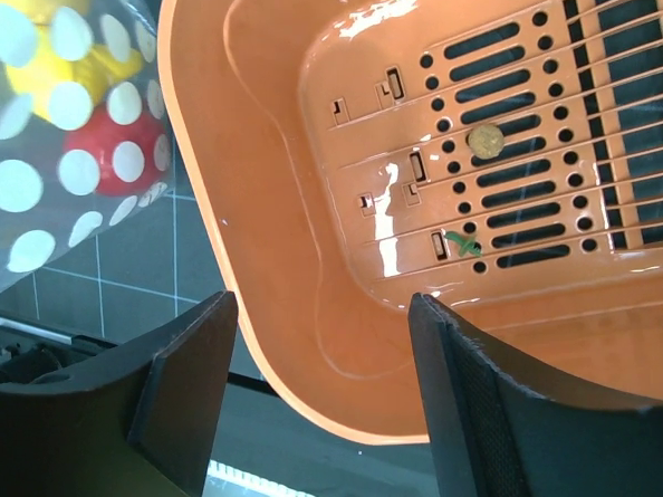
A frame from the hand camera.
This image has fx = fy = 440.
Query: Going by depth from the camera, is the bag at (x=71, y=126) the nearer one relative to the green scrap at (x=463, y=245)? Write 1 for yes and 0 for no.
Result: 1
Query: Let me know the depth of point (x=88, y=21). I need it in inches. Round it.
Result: It's roughly 11 in from the lens.
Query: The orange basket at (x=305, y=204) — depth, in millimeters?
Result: 324 mm or so.
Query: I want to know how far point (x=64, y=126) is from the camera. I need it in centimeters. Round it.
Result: About 26 cm.
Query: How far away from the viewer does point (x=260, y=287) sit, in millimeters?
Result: Somewhere near 251 mm.
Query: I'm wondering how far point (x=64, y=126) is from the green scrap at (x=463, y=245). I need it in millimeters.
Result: About 282 mm apart.
